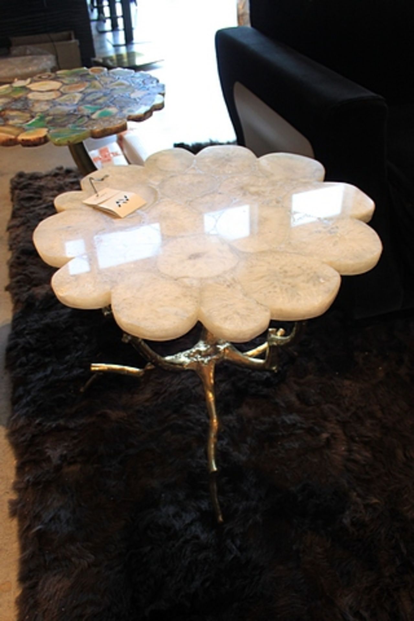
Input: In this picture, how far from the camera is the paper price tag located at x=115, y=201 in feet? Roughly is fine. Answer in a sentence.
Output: From the viewpoint of this photo, the paper price tag located at x=115, y=201 is 5 feet away.
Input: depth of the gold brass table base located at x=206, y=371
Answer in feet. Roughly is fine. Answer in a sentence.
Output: The depth of the gold brass table base located at x=206, y=371 is 5 feet.
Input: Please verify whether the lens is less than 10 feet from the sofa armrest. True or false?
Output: True.
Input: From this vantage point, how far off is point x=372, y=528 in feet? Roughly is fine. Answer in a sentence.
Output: In this image, the depth of point x=372, y=528 is roughly 5 feet.
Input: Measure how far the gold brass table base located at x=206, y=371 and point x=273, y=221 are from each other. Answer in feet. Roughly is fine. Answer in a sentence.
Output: The vector from the gold brass table base located at x=206, y=371 to point x=273, y=221 has a length of 1 foot.
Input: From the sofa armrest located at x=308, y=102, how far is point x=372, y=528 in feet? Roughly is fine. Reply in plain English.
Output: Straight-line distance, the sofa armrest located at x=308, y=102 to point x=372, y=528: 3 feet.
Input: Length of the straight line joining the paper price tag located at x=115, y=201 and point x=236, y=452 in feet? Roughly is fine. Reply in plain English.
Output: Straight-line distance, the paper price tag located at x=115, y=201 to point x=236, y=452: 2 feet.
